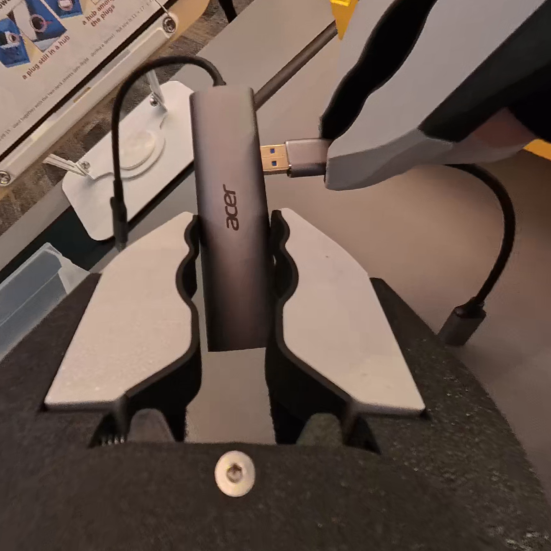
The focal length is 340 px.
What is the depth value of the surface at (231, 269)? Answer: 127 mm.
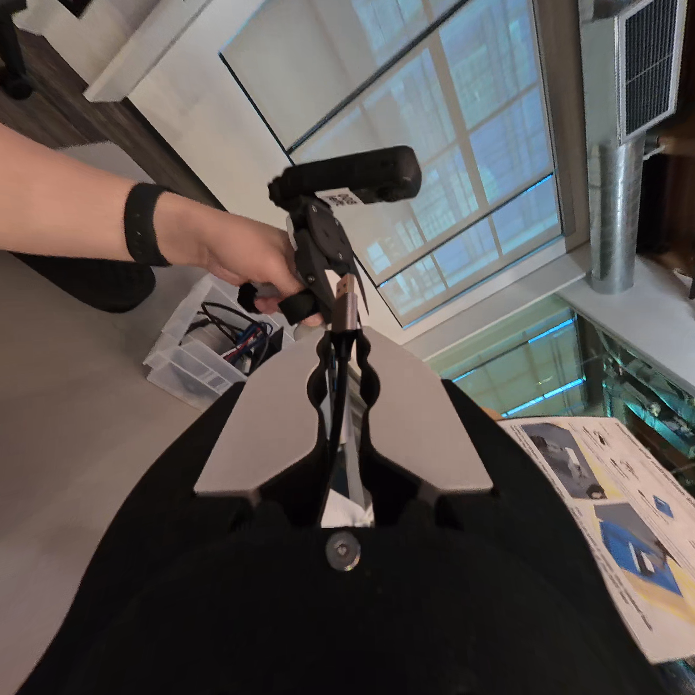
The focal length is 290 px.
What is the depth value of the surface at (135, 90)? Answer: 2042 mm.
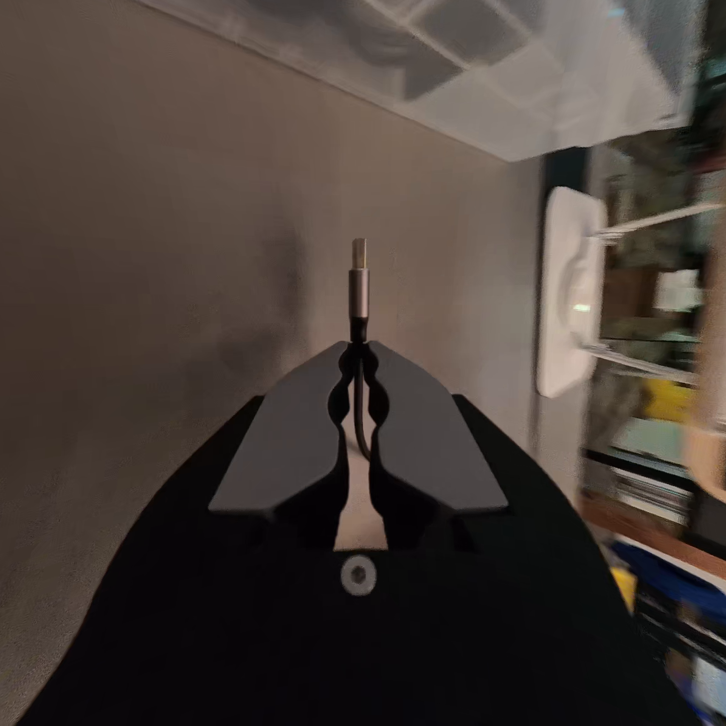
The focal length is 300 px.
What is the depth value of the surface at (230, 668)? Answer: 41 mm.
